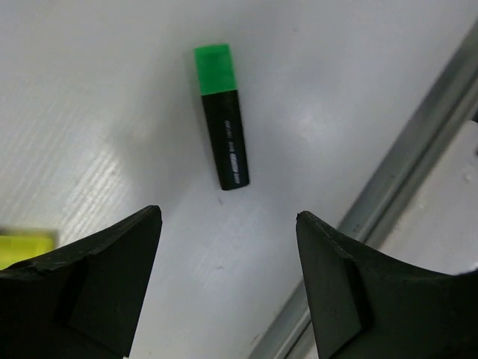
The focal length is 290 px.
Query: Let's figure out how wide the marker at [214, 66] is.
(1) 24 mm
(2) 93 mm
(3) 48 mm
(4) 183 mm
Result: 1
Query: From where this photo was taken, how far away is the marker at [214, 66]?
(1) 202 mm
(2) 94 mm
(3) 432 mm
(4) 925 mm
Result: 1
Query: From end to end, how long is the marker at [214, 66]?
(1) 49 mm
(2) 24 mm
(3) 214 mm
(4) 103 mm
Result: 4
